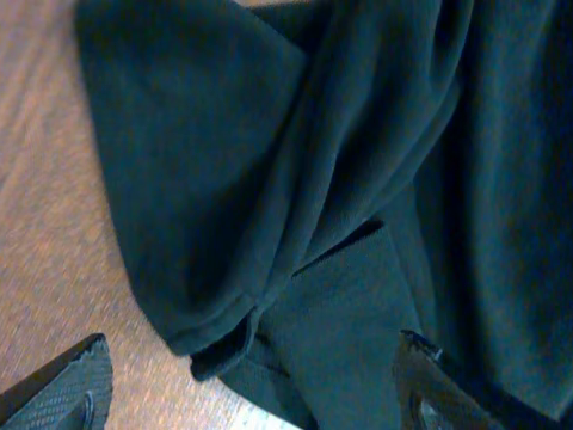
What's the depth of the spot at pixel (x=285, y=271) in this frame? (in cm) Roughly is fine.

15 centimeters.

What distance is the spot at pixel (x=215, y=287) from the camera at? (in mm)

147 millimeters.

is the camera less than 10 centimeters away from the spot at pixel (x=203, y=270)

No.

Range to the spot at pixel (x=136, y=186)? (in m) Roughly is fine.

0.16 meters.

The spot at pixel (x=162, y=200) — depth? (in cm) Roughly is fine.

16 centimeters.

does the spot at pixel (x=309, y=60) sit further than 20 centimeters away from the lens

No.

